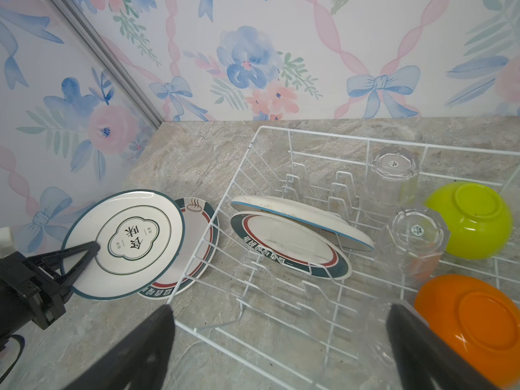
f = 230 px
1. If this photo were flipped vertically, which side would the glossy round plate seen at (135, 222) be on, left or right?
Left.
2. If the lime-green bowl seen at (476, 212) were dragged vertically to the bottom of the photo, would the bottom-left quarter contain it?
No.
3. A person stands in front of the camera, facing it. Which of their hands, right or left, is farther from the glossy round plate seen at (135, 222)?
Left.
